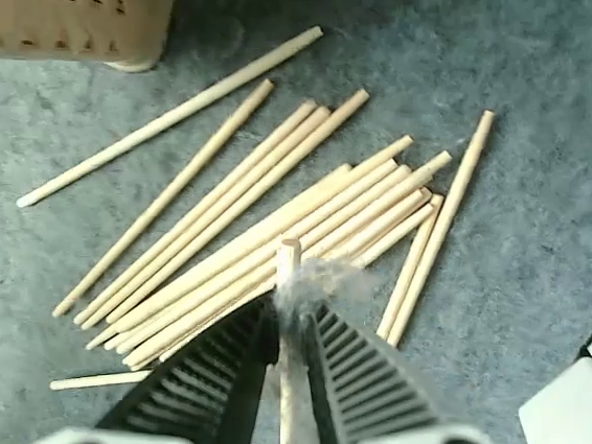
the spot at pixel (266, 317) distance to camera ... 0.126 m
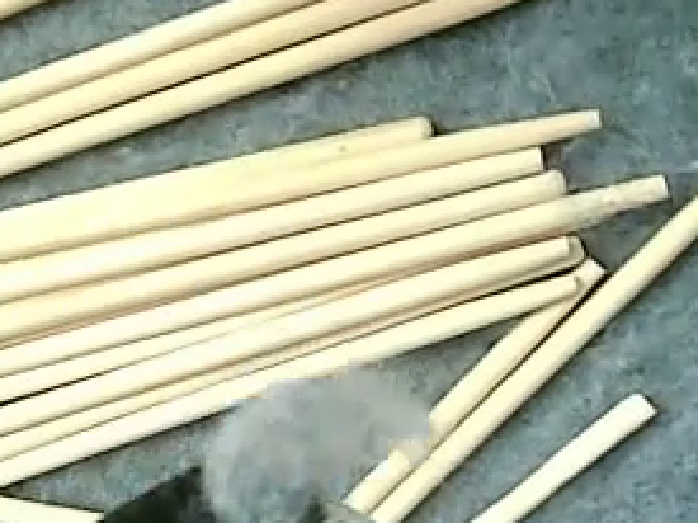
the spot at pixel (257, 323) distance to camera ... 0.225 m
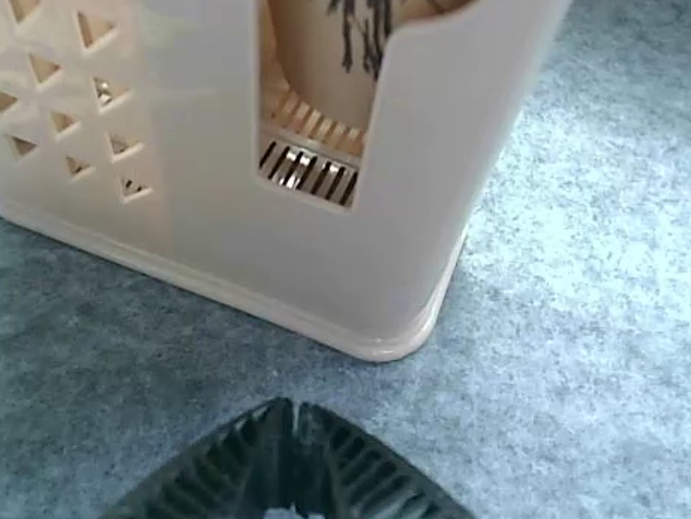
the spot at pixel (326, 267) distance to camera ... 0.165 m
